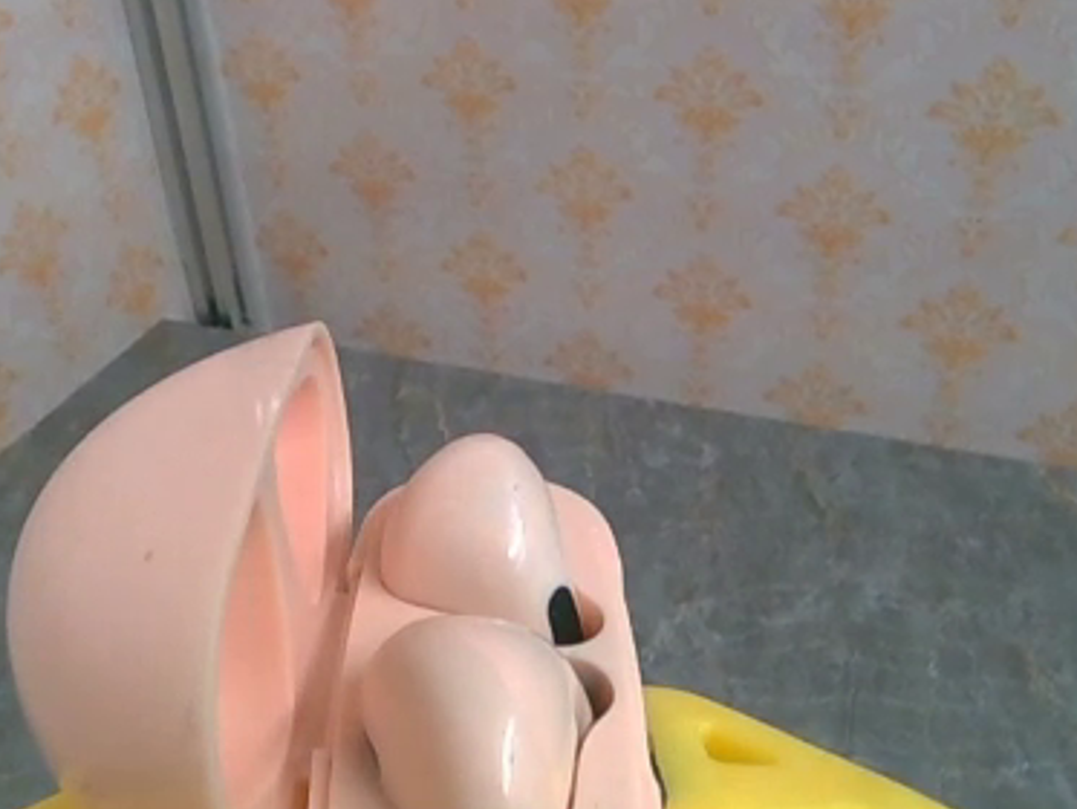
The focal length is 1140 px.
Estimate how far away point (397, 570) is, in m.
0.082
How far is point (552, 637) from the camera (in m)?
0.081
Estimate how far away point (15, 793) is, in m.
0.449
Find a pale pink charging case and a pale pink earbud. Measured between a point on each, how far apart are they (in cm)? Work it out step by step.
Pale pink charging case: pixel (200, 613), depth ≈ 5.6 cm
Pale pink earbud: pixel (474, 712), depth ≈ 6.0 cm
Offset across the image ≈ 1.5 cm
Depth offset = 6.0 − 5.6 = 0.4 cm
Straight-line distance = √(offset across the image² + depth offset²) = √(1.5² + 0.4²) = 1.6 cm
